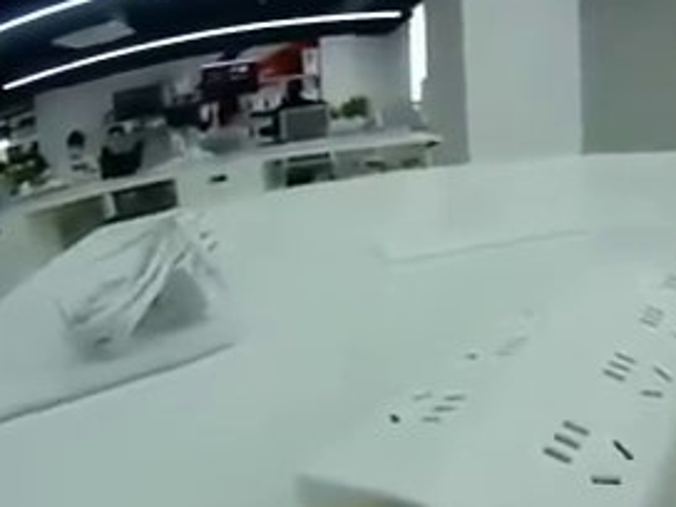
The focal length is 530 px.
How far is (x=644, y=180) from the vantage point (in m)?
0.624

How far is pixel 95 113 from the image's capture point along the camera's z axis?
204.13 inches

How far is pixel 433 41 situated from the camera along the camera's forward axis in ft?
9.226

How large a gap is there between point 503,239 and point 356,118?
12.904ft

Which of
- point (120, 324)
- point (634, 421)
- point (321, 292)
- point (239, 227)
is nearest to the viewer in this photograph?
point (634, 421)

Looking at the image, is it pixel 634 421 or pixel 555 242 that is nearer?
pixel 634 421

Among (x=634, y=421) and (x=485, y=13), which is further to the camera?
(x=485, y=13)

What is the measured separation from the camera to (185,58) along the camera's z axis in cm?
528.0

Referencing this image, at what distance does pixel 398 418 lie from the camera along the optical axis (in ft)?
0.435

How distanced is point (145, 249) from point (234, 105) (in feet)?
16.140

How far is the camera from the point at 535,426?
119 millimetres

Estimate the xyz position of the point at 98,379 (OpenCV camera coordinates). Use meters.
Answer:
(-0.146, 0.068, 0.283)

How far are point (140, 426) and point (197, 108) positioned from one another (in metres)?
5.094

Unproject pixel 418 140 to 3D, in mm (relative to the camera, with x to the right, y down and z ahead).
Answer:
(401, -585, 2668)

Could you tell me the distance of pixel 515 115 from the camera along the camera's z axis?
256.5cm

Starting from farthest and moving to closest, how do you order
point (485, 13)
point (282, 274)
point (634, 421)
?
point (485, 13) > point (282, 274) > point (634, 421)

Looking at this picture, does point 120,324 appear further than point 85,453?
Yes

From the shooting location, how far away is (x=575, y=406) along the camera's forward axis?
0.408ft

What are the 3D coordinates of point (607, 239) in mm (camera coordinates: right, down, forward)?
(217, -13, 388)

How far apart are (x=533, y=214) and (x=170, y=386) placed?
382 millimetres

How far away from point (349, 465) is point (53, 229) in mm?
2715

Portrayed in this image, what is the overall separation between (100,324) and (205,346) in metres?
0.072

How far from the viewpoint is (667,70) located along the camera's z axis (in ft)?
8.522
